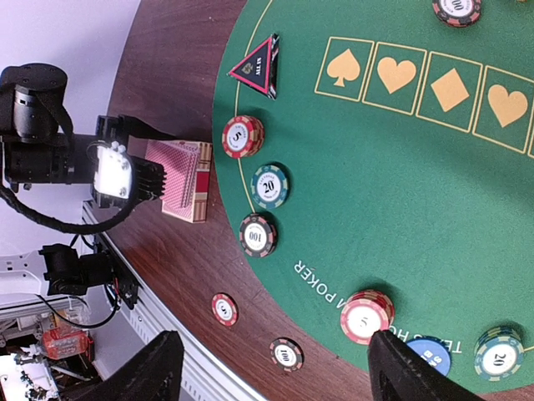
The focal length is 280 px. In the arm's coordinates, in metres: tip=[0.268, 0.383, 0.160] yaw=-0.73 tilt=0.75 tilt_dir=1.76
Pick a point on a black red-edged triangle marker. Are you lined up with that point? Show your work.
Black red-edged triangle marker: pixel (254, 71)
Going straight down, the gripper lands at: (383, 268)
Offset right in the picture ≈ -0.110 m
Offset up in the picture ≈ 0.182 m
Picture right, in the arm's axes = (cos(yaw), sin(yaw)) = (cos(-0.73), sin(-0.73)) = (0.745, -0.667)
Picture up, in the arm's axes = (-sin(yaw), cos(yaw)) = (0.667, 0.745)
Move = offset right × picture right + offset up × picture up = -0.110 × (0.745, -0.667) + 0.182 × (0.667, 0.745) = (0.039, 0.209) m
Target = tip + move = (0.268, 0.383) + (0.039, 0.209) = (0.307, 0.592) m
Length of the move = √(0.039² + 0.209²) = 0.213 m
Lined up (within 0.02 m)? 0.213 ≥ 0.02, so no
